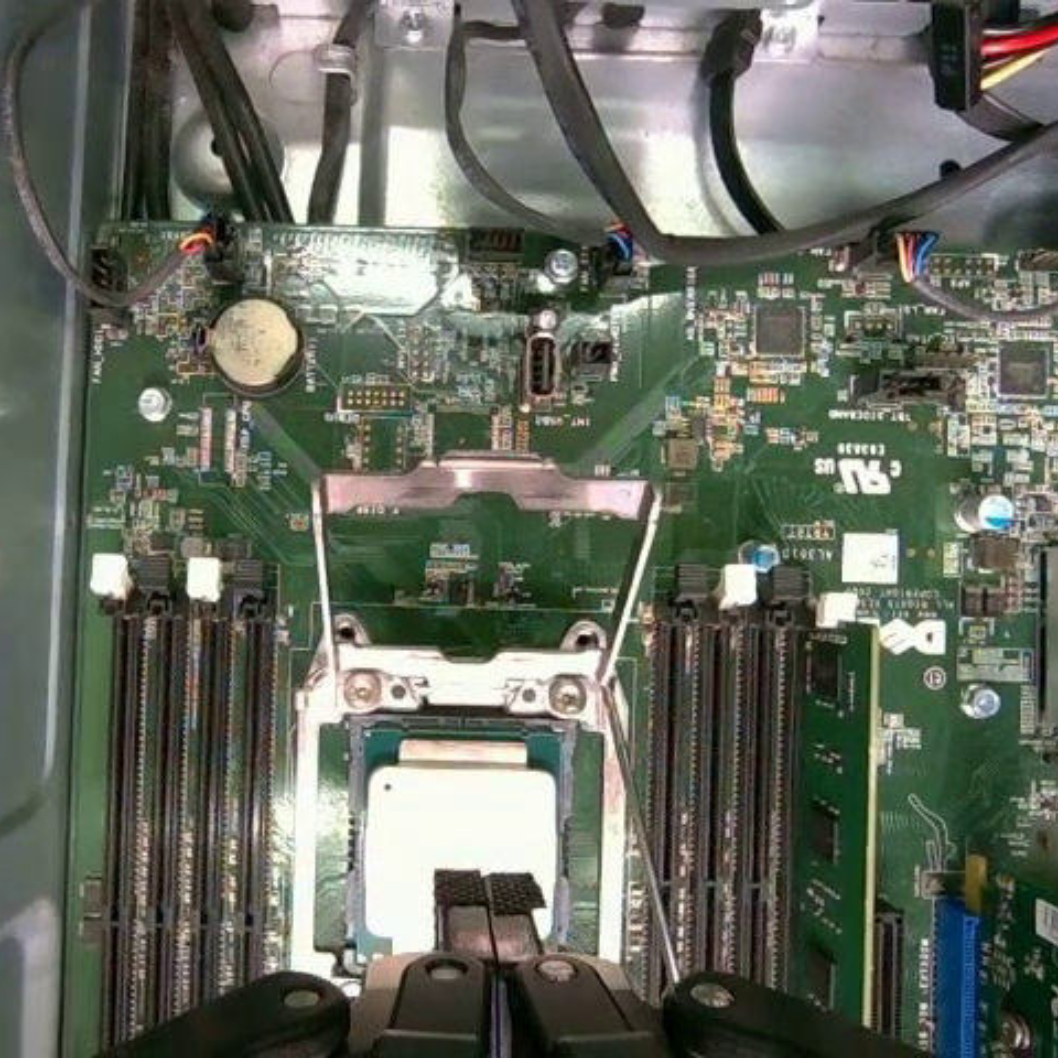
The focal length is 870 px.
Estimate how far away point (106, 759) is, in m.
0.198
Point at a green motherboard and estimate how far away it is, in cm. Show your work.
Location: (371, 441)
Edges: (80, 641), (1048, 641)
Span in the image = 1048 − 80 = 968 px
True span ≈ 22.6 cm
Distance = focal length × true span / span in the image = 870 × 22.6 / 968 = 20.3 cm
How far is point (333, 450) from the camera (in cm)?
20.5
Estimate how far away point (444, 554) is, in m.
0.204
